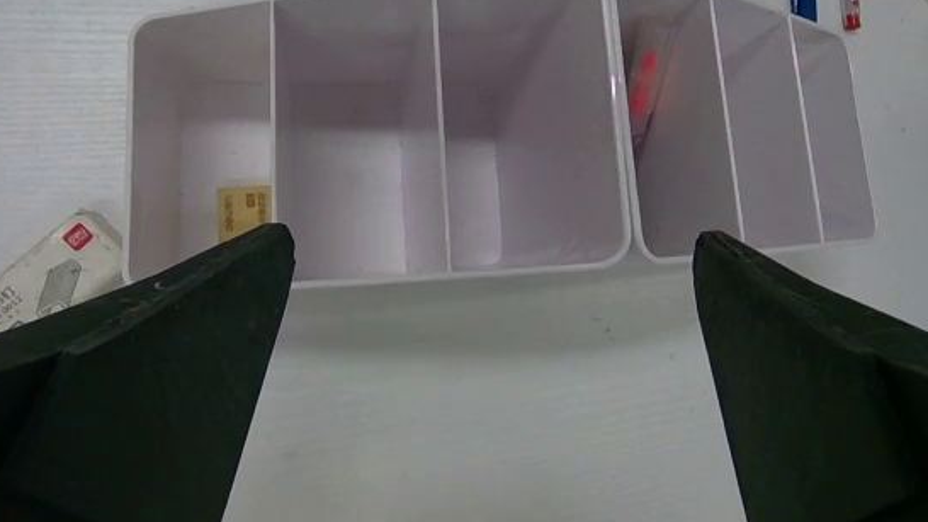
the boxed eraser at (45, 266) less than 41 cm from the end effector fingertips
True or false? true
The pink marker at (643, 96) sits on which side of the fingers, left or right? right
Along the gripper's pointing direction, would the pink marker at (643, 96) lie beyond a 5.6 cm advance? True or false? true
